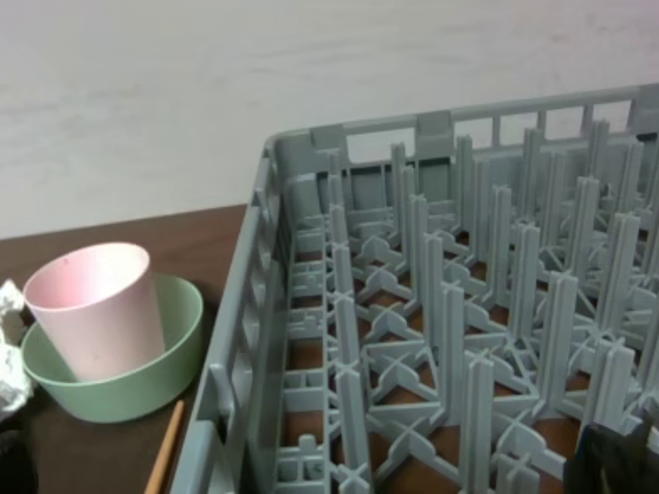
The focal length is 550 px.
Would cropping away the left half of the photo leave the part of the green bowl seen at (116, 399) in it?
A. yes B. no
B

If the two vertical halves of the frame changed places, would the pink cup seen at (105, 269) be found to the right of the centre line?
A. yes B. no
A

